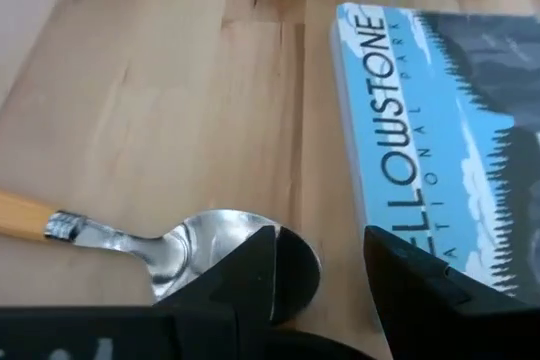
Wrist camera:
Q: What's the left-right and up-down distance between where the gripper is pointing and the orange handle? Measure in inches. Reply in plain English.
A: 4.6 inches left and 0.1 inches up, then it's aligned.
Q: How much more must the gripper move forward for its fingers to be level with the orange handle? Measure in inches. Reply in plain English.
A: 0.5 inches from the fingertips.
